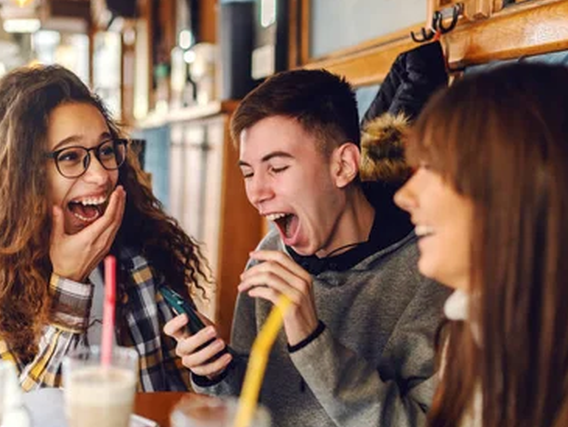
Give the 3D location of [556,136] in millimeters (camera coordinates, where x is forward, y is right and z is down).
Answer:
(986, 339, -95)

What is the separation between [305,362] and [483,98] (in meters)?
0.56

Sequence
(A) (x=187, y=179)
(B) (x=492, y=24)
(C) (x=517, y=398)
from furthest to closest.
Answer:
(A) (x=187, y=179)
(B) (x=492, y=24)
(C) (x=517, y=398)

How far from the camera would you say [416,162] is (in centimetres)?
113

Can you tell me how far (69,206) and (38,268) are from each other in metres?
0.20

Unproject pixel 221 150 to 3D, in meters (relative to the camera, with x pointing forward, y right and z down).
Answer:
(4.06, -0.33, -0.33)

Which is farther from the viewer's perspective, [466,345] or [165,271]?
[165,271]

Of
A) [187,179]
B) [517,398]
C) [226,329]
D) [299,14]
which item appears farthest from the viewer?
[187,179]

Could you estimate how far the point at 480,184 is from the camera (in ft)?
3.35

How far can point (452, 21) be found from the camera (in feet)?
6.83

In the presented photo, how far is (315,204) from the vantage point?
5.89 feet

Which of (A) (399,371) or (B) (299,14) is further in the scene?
(B) (299,14)

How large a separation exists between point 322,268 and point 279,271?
0.45 metres

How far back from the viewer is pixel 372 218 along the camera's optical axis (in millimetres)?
1870

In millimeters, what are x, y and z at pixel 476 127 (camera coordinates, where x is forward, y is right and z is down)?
(1022, 250, -112)

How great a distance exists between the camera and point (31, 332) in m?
1.73

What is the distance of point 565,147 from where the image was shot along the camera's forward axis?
0.99 metres

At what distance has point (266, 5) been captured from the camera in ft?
11.6

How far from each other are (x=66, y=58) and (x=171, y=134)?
4.63 m

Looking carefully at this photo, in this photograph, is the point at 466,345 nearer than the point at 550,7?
Yes

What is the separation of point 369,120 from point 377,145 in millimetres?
250

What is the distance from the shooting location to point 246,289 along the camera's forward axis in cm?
144

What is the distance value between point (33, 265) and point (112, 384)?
3.02ft
